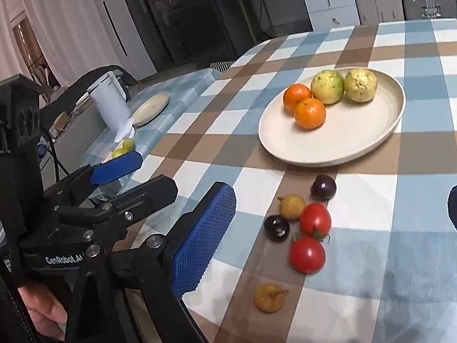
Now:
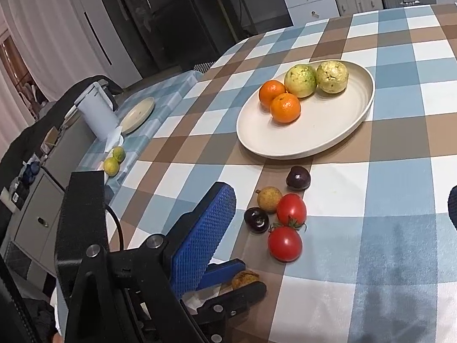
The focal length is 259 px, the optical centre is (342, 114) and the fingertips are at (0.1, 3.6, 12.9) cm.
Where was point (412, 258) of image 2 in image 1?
[439, 275]
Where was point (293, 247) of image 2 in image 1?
[316, 259]
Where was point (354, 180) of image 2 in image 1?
[382, 192]
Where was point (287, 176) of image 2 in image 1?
[312, 185]
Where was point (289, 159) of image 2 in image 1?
[313, 166]
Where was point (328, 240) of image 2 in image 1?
[352, 253]
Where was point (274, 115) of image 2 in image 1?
[297, 119]
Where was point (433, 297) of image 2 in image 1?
out of view
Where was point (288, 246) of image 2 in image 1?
[311, 257]
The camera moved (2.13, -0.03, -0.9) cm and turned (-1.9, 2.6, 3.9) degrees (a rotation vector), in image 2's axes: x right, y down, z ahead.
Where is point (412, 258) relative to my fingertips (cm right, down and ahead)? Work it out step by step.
In image 1: (439, 275)
Lens distortion: too large to triangulate
Estimated depth: about 19.0 cm
Right of the camera: about 5.9 cm
Down from the camera: about 12.1 cm
Offset = (right, down, depth) - fingertips = (5.9, 12.1, 19.0) - (0.1, 3.6, 12.9) = (5.8, 8.5, 6.1) cm
Is that point where the fingertips would close? no
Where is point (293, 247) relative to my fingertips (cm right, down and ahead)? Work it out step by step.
In image 1: (316, 259)
Lens distortion: too large to triangulate
Estimated depth: about 20.5 cm
Right of the camera: about -4.3 cm
Down from the camera: about 11.7 cm
Offset = (right, down, depth) - fingertips = (-4.3, 11.7, 20.5) - (0.1, 3.6, 12.9) = (-4.4, 8.1, 7.6) cm
Is that point where the fingertips would close? no
